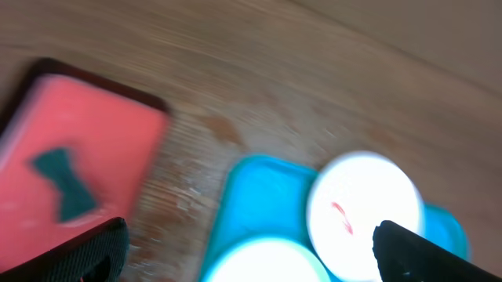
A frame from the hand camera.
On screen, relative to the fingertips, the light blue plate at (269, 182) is higher.
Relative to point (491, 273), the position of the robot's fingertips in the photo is higher.
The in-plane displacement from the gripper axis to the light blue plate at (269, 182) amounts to 2.6 centimeters right and 15.0 centimeters down.
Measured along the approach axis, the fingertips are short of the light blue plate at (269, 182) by 24.4 centimeters.
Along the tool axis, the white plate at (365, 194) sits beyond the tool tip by 25.3 centimeters.
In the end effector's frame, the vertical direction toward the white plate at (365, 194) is down.
